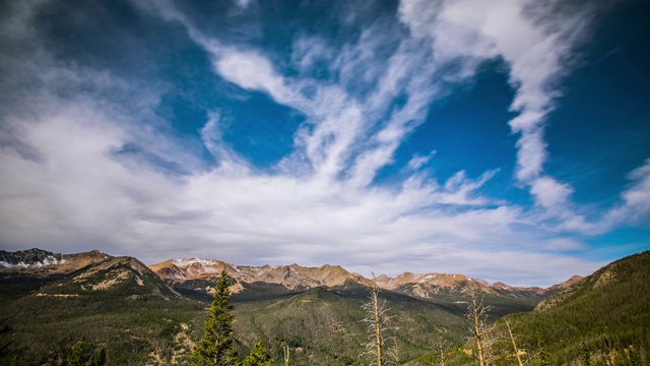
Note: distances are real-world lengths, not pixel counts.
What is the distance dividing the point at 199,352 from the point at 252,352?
13.0 meters

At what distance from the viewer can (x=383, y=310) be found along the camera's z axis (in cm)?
1575

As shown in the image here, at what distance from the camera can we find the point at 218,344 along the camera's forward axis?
106 feet

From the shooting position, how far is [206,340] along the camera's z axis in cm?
3225

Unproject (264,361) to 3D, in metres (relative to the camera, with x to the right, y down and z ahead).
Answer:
(-8.75, 25.81, 43.25)

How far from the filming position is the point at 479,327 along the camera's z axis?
20.3 m

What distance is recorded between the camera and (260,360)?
42.9 m

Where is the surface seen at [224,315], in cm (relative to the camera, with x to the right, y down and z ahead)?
(-1109, 1470, 3312)

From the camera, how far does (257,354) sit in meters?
43.3

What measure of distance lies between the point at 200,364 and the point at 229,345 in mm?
3362

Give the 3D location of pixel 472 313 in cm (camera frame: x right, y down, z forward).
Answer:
(993, 877, 2008)

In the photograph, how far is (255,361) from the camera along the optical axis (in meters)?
42.4

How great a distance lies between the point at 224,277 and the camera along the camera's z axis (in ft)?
117

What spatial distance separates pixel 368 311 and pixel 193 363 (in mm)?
26112

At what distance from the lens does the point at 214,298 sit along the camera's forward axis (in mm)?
33406
